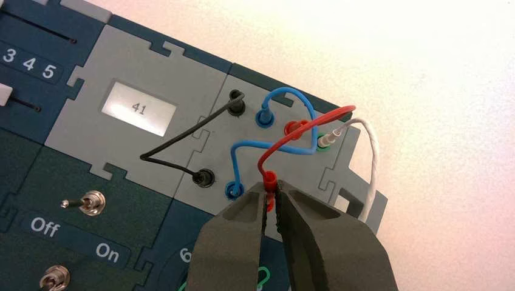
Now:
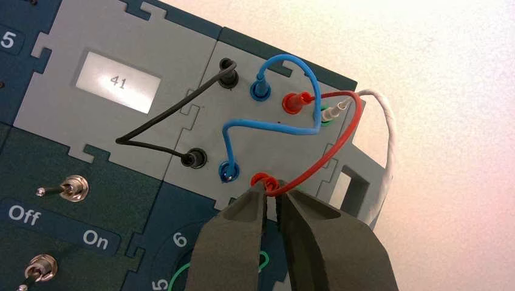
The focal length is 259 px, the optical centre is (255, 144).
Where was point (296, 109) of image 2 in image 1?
[297, 135]
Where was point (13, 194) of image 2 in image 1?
[37, 207]
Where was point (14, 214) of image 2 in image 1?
[36, 226]
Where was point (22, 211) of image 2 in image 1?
[43, 223]
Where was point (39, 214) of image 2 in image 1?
[58, 226]
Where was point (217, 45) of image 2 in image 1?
[227, 78]
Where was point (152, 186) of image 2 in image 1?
[163, 203]
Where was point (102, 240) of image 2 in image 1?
[113, 253]
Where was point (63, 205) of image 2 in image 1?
[81, 218]
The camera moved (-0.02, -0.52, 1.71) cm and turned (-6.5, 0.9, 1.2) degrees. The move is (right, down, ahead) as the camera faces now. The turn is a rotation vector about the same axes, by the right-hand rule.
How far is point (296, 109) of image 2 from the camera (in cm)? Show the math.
Same point in image 1: (297, 135)
Lens distortion: small
With the camera's turn undone = (297, 135) rotated by (6.5, -0.9, -1.2) degrees = (293, 105)
Parallax in y = 105 - 109 = -4 px, too small to triangulate
Estimated depth: about 17.2 cm
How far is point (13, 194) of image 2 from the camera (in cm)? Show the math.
Same point in image 1: (37, 207)
Lens distortion: small
With the camera's turn undone = (37, 207) rotated by (6.5, -0.9, -1.2) degrees = (36, 182)
Parallax in x = 36 - 13 = 23 px
Pixels from centre = 36 - 255 = -219 px
Depth = (focal length * move right - pixels from centre * move ahead) / parallax = (259 * (-0.02) - (-219) * 1.71) / 23 = (-5.18 - (-374.49)) / 23 = 369.31 / 23 = 16.1 cm
